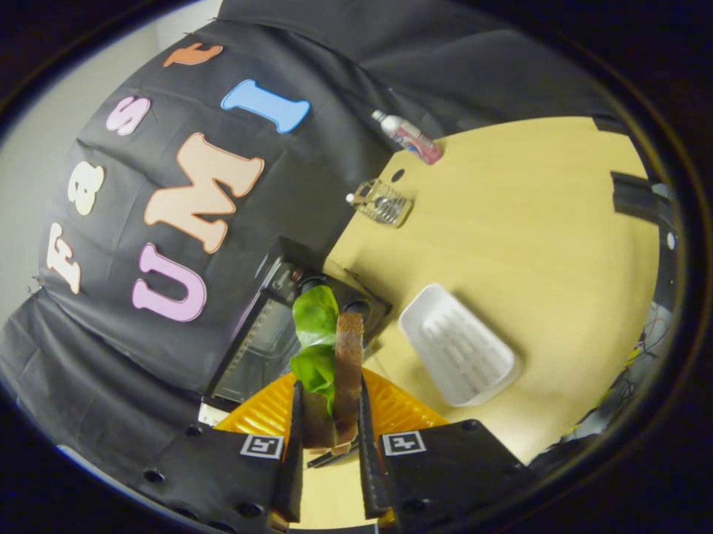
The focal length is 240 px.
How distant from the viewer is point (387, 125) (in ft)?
1.454

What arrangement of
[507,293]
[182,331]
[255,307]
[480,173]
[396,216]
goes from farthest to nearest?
1. [182,331]
2. [396,216]
3. [480,173]
4. [255,307]
5. [507,293]

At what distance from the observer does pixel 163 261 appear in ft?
2.059

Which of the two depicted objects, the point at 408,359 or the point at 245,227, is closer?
the point at 408,359

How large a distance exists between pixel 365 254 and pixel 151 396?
3.759 feet

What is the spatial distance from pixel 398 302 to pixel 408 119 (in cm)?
81.2

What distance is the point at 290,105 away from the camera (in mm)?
604

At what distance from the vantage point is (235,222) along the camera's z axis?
68.1 cm

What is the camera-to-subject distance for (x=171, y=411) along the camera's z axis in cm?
64.8

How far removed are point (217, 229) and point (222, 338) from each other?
18.77 inches

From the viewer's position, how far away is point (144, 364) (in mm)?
682

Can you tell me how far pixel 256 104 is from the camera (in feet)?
1.852

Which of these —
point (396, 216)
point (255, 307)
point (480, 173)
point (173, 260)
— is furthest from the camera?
point (173, 260)

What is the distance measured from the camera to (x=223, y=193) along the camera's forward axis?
63.5cm

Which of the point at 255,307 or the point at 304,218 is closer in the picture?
the point at 255,307

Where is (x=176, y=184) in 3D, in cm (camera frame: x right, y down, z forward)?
(-55.3, -31.2, 56.6)

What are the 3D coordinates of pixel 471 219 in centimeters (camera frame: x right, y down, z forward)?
(18.0, -8.5, 34.4)

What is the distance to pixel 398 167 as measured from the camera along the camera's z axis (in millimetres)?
688

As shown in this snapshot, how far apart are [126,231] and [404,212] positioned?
880mm

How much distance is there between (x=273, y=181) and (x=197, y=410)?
1142mm

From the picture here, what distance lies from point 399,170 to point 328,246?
0.363 metres

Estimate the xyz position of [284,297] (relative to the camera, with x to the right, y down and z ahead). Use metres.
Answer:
(-0.089, 0.044, 0.291)

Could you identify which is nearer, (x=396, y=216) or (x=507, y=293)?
(x=507, y=293)
